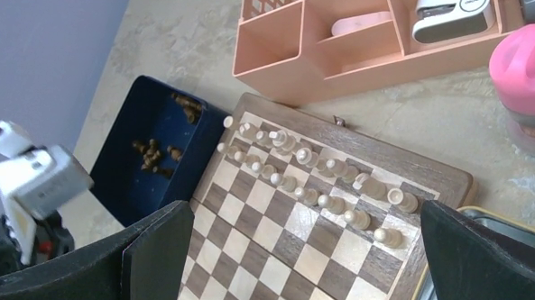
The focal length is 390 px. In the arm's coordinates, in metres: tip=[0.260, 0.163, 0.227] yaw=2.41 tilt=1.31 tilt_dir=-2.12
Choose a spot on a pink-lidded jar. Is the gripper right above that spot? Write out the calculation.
Pink-lidded jar: pixel (531, 66)
Going straight down, the gripper lands at: (456, 263)
Offset right in the picture ≈ 0.082 m
Offset up in the picture ≈ 0.082 m
Picture right, in the arm's axes = (cos(yaw), sin(yaw)) = (cos(2.41), sin(2.41)) = (-0.744, 0.668)
Picture up, in the arm's axes = (-sin(yaw), cos(yaw)) = (-0.668, -0.744)
Move = offset right × picture right + offset up × picture up = 0.082 × (-0.744, 0.668) + 0.082 × (-0.668, -0.744) = (-0.116, -0.006) m
Target = tip + move = (0.260, 0.163) + (-0.116, -0.006) = (0.144, 0.157) m
Length of the move = √((-0.116)² + (-0.006)²) = 0.116 m
Lined up (within 0.02 m)? 0.116 ≥ 0.02, so no
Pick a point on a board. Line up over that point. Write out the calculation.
Board: pixel (300, 289)
Going straight down, the gripper lands at: (456, 263)
Offset right in the picture ≈ -0.135 m
Offset up in the picture ≈ -0.017 m
Picture right, in the arm's axes = (cos(yaw), sin(yaw)) = (cos(2.41), sin(2.41)) = (-0.744, 0.668)
Picture up, in the arm's axes = (-sin(yaw), cos(yaw)) = (-0.668, -0.744)
Move = offset right × picture right + offset up × picture up = -0.135 × (-0.744, 0.668) + (-0.017) × (-0.668, -0.744) = (0.112, -0.078) m
Target = tip + move = (0.260, 0.163) + (0.112, -0.078) = (0.372, 0.085) m
Length of the move = √(0.112² + (-0.078)²) = 0.136 m
Lined up before the move (within 0.02 m)? 0.136 ≥ 0.02, so no
